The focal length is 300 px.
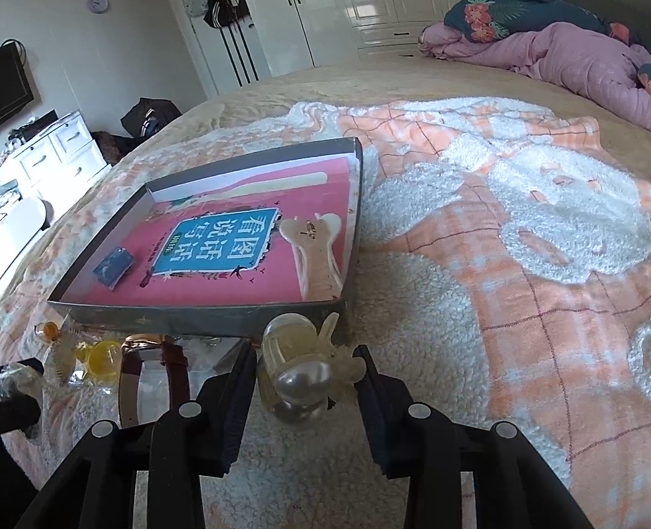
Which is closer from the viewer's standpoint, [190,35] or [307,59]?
[307,59]

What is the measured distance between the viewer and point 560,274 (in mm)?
156

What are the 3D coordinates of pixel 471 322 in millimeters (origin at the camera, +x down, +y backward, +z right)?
(31, -148, 80)

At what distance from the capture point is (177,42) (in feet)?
7.552

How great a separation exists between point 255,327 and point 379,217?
14.1cm

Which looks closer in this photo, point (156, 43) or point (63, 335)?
point (63, 335)

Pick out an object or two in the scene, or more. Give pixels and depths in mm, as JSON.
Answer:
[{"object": "pearl hair clip", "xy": [301, 373], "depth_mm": 87}, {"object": "red-strapped watch", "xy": [150, 363], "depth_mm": 152}, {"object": "grey tray", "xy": [189, 316], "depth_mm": 168}]

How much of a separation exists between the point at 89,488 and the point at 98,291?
0.982ft

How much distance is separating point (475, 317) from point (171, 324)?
0.188m

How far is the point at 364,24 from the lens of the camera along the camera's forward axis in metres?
1.901

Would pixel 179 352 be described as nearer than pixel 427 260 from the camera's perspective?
Yes

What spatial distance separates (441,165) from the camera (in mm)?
295

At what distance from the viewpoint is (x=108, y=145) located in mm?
1363

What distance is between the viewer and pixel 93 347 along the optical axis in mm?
181

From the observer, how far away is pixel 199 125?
32.37 inches

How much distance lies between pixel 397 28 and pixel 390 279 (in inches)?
104.93

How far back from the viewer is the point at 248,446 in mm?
126

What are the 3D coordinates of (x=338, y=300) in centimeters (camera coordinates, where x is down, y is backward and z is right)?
(1.7, -14.5, 0.7)
